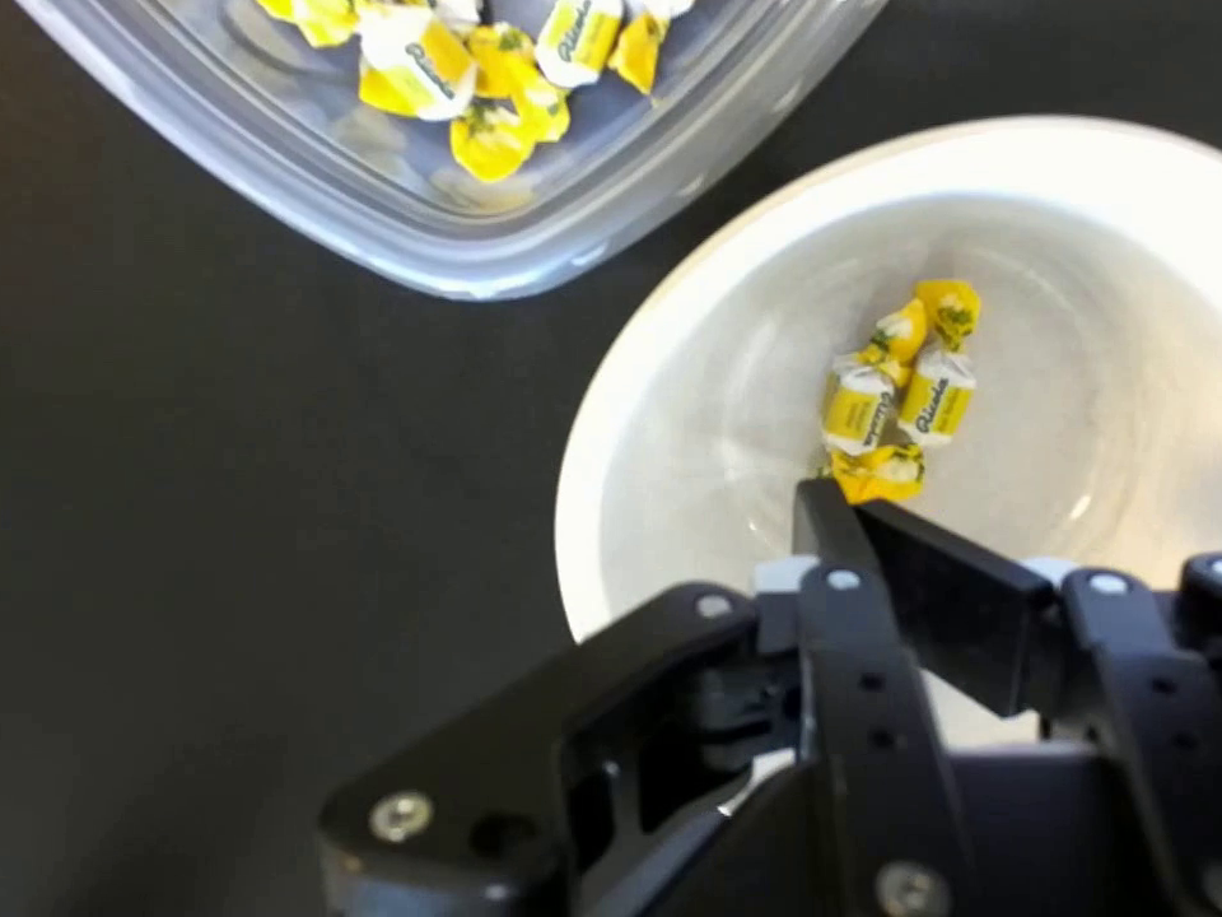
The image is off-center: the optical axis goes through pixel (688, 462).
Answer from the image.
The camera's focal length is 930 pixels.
xyz of the candy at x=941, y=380 relative to the camera, in centimetres, axes x right, y down, z forward.
(6.0, -1.9, 22.1)

